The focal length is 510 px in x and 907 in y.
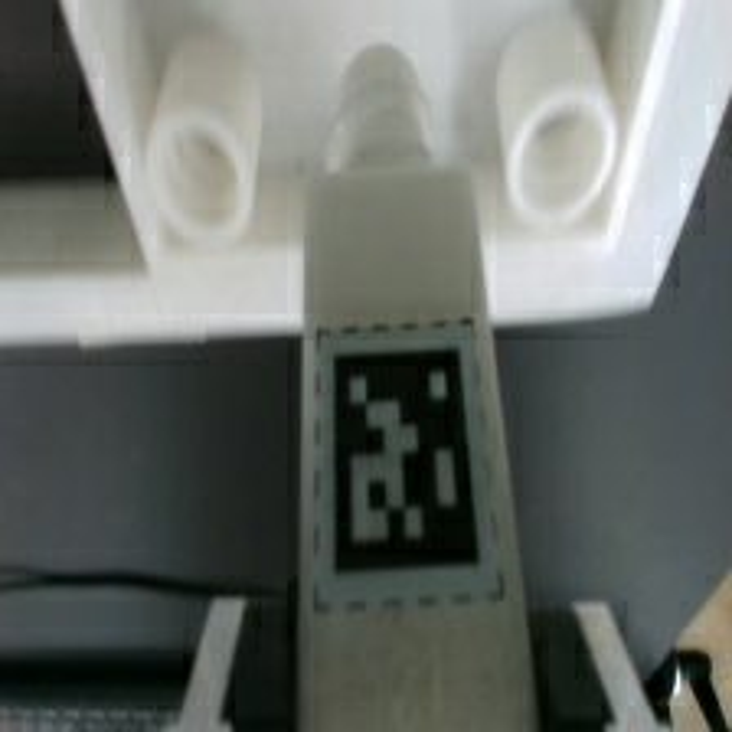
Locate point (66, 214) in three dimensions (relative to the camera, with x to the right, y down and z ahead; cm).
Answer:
(-11.6, -3.1, 19.8)

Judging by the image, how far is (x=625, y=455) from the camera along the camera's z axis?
11.92 inches

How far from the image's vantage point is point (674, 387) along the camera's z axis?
0.27m

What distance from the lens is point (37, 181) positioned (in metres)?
0.20

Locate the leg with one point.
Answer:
(400, 393)

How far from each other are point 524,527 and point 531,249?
7.38 inches

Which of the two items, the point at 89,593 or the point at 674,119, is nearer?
the point at 674,119

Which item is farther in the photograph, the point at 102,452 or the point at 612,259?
the point at 102,452

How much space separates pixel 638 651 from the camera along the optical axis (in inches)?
17.99

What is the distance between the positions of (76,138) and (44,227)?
0.075 feet

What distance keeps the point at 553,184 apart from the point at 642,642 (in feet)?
1.21

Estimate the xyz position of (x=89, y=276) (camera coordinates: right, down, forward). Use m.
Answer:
(-0.102, -0.017, 0.189)

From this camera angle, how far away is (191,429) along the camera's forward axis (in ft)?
0.93

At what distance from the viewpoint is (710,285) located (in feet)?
0.77

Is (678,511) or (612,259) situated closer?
(612,259)

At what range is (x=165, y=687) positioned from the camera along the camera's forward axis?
459 millimetres

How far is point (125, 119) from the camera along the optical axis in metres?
0.16

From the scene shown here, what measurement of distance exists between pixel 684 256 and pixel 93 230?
24.3 centimetres
